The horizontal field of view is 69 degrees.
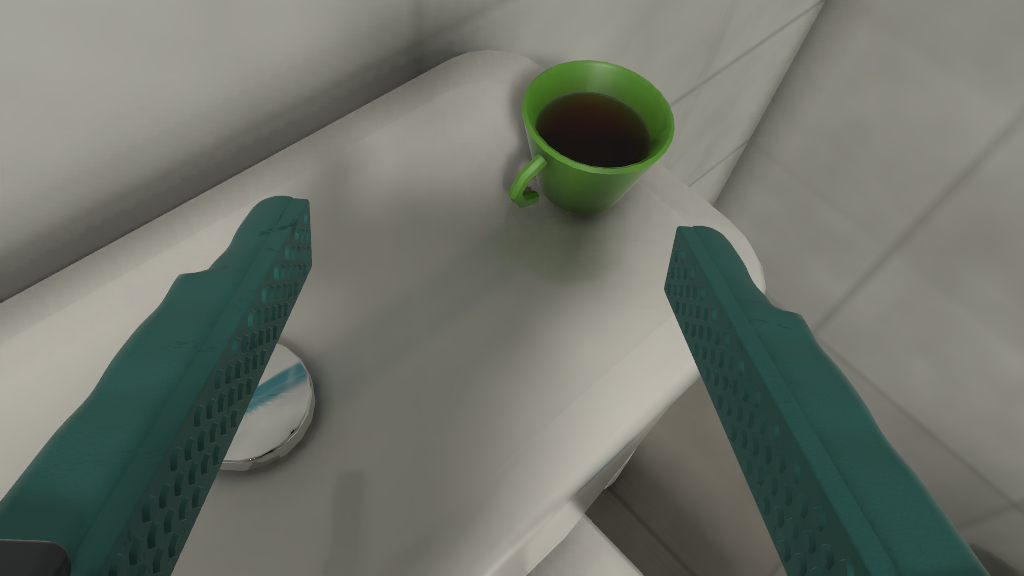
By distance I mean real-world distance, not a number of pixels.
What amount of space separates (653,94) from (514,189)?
6.6cm

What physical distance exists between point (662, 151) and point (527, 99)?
52mm

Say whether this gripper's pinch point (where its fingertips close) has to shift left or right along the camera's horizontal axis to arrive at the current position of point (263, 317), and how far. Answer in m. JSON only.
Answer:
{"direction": "left", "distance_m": 0.038}

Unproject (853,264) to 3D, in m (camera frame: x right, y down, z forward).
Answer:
(0.398, -0.027, 0.863)

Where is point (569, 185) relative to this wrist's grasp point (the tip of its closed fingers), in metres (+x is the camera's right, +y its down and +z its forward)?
(0.025, -0.027, 0.100)

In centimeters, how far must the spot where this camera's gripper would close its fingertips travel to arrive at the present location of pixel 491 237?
11.1

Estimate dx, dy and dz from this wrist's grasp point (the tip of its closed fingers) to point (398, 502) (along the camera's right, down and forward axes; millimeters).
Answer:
(-30, 75, 57)

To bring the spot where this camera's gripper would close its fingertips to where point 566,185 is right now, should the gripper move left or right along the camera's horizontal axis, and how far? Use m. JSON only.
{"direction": "right", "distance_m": 0.024}

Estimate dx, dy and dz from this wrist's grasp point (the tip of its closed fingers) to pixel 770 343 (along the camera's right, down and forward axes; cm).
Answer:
(4.7, 1.9, -4.5)

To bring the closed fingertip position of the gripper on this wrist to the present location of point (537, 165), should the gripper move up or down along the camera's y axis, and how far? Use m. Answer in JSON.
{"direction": "up", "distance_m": 0.033}

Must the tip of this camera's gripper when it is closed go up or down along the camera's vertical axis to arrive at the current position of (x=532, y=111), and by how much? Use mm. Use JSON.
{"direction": "up", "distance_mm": 55}

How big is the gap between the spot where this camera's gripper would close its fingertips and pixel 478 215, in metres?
0.117

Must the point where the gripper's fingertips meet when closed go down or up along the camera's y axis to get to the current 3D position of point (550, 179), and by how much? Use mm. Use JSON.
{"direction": "up", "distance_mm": 30}

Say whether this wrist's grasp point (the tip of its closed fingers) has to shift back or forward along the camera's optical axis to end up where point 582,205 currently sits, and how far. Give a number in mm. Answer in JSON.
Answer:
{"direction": "forward", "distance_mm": 113}

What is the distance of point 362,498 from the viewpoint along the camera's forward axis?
22.4 centimetres

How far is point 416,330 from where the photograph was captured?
0.837 ft

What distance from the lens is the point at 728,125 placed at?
0.771 meters

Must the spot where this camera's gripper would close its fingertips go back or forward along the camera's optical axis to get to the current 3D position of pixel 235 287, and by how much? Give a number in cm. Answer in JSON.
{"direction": "back", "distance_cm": 4.4}

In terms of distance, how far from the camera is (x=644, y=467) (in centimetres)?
107.1

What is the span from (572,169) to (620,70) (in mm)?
53
